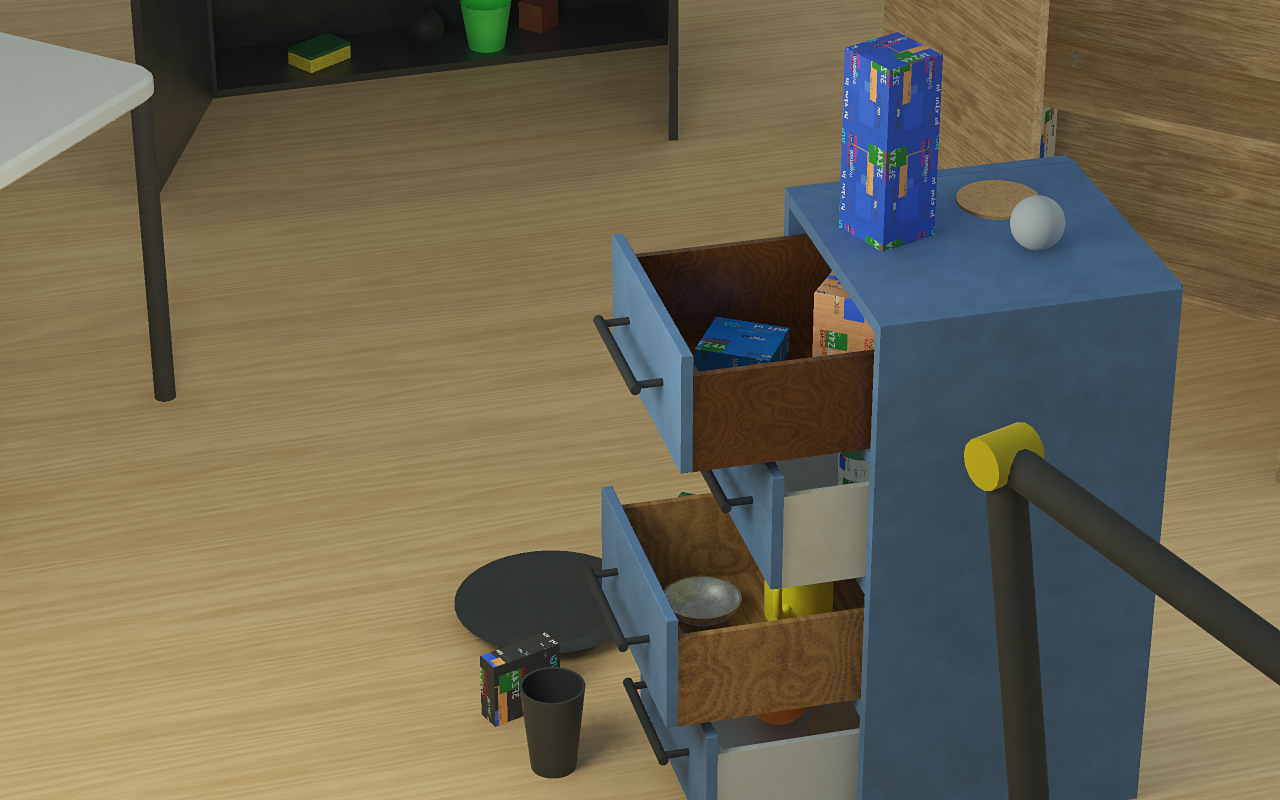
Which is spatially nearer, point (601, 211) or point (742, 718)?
point (742, 718)

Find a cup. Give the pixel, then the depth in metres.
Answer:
(552, 719), 3.540 metres

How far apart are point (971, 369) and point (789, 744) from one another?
1.538 feet

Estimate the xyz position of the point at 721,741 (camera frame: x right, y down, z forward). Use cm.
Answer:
(8.9, 37.5, 361.7)

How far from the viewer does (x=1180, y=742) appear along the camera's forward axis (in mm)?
3647

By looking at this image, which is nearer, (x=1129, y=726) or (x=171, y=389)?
(x=1129, y=726)

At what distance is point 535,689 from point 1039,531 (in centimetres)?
60.0

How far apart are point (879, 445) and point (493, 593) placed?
78.8 cm

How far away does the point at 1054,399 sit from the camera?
3.28 meters

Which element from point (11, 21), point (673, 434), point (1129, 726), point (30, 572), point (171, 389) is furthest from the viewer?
point (11, 21)

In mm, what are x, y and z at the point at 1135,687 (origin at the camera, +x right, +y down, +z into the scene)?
(523, 304, 3482)

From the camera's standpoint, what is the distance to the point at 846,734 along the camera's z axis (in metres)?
3.45

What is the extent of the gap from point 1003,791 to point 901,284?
59.7 cm

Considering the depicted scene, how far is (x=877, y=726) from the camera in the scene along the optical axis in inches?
134.59

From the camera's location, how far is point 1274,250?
15.279ft

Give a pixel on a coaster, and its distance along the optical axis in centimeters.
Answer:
[992,198], 342.1 centimeters

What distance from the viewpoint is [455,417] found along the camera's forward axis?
4.28 meters

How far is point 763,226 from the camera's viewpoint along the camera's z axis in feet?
15.62

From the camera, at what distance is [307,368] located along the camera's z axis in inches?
172.98
